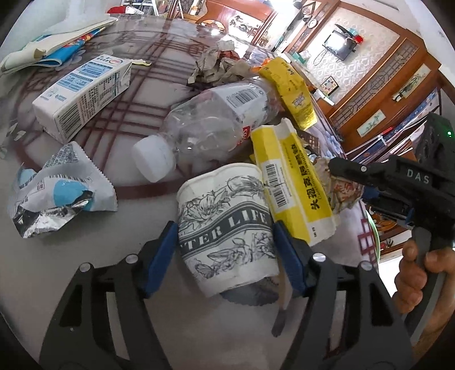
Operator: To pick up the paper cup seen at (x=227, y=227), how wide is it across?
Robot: 6.3 centimetres.
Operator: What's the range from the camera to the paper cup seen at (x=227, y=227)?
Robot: 10.3 centimetres.
